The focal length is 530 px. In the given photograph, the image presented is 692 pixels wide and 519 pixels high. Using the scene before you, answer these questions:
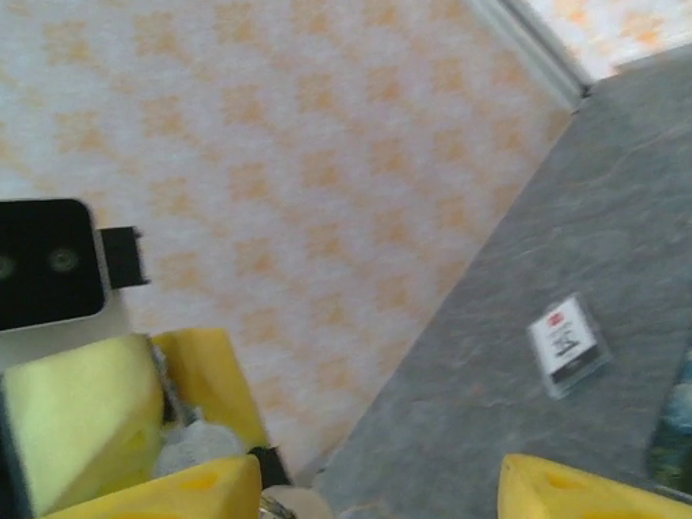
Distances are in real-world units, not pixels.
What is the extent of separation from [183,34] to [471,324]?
47.6 centimetres

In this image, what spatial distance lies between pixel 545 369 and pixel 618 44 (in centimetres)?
46.7

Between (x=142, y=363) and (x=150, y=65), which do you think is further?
(x=150, y=65)

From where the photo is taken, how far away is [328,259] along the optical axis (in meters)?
0.716

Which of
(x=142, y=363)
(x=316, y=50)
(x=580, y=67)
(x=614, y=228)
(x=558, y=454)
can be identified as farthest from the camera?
(x=580, y=67)

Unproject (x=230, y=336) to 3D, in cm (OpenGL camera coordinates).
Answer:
(-14.9, -10.1, -69.5)

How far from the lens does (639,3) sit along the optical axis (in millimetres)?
587

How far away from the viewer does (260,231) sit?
0.690 m

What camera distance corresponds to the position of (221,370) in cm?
12.5

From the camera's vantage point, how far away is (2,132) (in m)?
0.608

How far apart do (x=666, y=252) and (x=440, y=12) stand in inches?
18.30

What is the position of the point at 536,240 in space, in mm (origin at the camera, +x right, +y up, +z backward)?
(215, 21, -586)

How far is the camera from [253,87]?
668 mm

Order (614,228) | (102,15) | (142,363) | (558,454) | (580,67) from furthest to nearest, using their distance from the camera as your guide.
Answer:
1. (580,67)
2. (102,15)
3. (614,228)
4. (558,454)
5. (142,363)

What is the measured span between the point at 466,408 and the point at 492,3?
53.9 cm

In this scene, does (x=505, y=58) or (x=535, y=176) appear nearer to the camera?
(x=535, y=176)

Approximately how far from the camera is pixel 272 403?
2.358 feet

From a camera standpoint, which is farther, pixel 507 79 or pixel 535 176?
pixel 507 79

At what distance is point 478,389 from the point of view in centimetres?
50.7

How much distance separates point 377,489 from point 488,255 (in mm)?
307

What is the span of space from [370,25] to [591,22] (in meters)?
0.281

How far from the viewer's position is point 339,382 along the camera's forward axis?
73.9 cm

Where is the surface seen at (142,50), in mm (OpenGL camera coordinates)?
(-234, 240, -633)
